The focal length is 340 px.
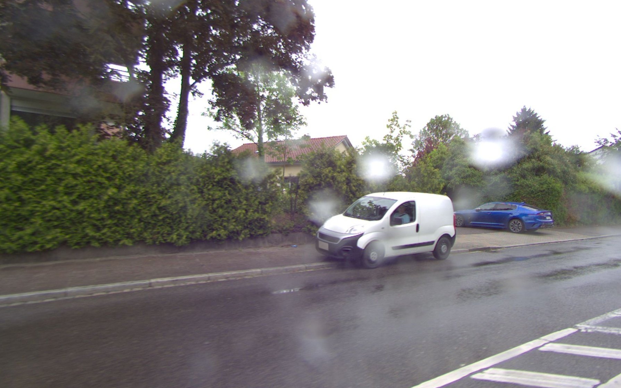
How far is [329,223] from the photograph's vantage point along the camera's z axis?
329 inches

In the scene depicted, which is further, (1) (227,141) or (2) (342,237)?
(1) (227,141)

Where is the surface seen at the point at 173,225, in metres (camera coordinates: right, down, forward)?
(-3.43, 0.77, 8.71)

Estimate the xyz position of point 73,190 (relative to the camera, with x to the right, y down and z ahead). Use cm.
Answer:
(-521, -8, 766)

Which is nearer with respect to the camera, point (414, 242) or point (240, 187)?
point (414, 242)

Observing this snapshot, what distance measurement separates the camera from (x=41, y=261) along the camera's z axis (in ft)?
24.2

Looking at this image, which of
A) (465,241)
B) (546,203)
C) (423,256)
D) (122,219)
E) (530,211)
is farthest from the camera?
(546,203)

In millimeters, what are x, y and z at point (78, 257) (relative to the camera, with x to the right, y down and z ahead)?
(-5198, 1371, 7821)

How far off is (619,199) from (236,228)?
90.6 ft

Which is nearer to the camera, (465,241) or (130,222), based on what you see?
(130,222)

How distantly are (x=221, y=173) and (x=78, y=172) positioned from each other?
314 cm

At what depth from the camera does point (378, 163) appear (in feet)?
42.9

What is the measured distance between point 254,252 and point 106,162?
13.2ft

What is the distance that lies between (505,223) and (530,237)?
105 inches

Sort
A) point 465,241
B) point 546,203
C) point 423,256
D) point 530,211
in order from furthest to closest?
1. point 546,203
2. point 530,211
3. point 465,241
4. point 423,256

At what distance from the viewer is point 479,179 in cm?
1919

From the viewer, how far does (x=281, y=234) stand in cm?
1040

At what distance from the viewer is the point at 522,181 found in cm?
1815

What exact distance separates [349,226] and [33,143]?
274 inches

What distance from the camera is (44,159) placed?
7.39m

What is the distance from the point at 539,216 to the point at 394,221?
36.4 feet

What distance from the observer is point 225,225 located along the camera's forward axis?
926cm

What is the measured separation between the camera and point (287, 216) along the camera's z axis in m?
12.8
